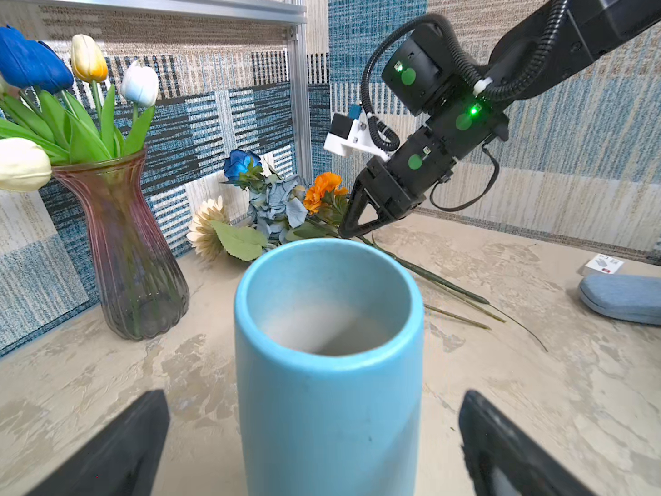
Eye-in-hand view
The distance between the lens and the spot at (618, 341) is 38.6 centimetres.
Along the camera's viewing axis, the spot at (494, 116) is 30.7 centimetres out.
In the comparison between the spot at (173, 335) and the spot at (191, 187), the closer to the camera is the spot at (173, 335).
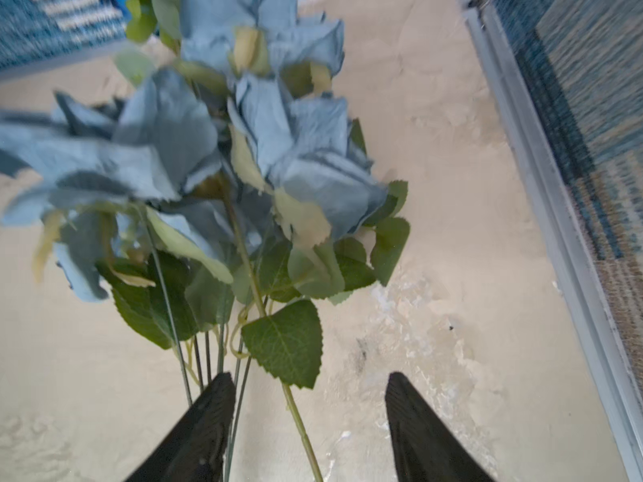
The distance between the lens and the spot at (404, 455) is 8.2 centimetres.
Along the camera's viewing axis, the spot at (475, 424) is 18.0 centimetres out.
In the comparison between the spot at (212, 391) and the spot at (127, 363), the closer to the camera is the spot at (212, 391).
